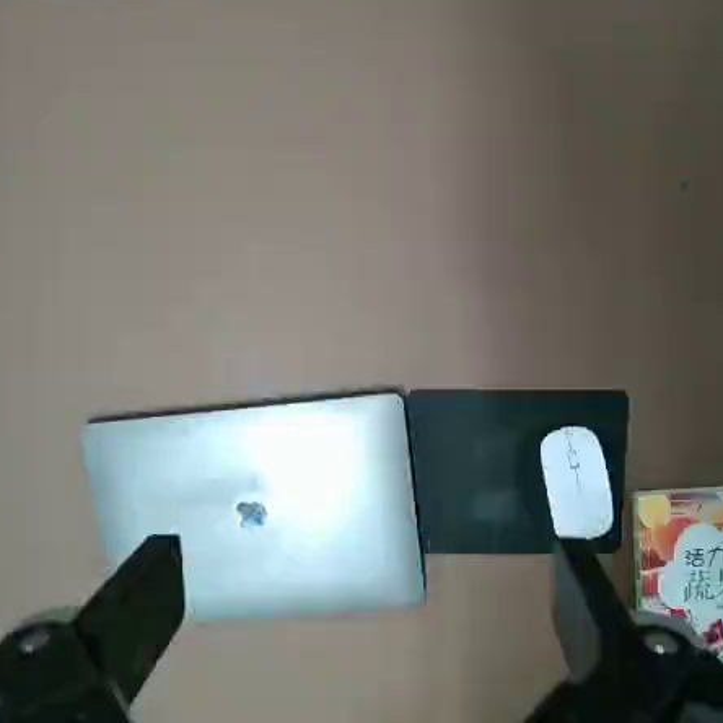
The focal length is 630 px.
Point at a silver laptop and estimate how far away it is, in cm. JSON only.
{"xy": [285, 499], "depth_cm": 59.5}
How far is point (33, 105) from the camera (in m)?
0.55
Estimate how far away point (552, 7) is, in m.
0.54
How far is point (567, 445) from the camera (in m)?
0.58
